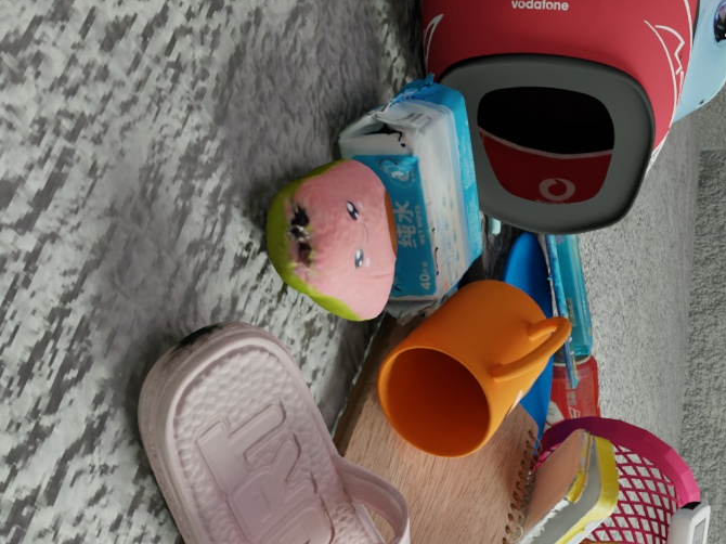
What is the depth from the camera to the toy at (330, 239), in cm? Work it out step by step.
Edge pixels: (342, 159), (342, 318)
Real size across the view ≈ 8.5 cm
Size in the image = 318 − 159 = 159 px
Focal length ≈ 990 px
Distance = focal length × real size / size in the image = 990 × 8.5 / 159 = 52.9 cm
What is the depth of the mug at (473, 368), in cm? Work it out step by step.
Edge pixels: (521, 290), (404, 440)
Real size across the view ≈ 11.7 cm
Size in the image = √((521 − 404)² + (440 − 290)²) = 190 px
Distance = focal length × real size / size in the image = 990 × 11.7 / 190 = 61.0 cm
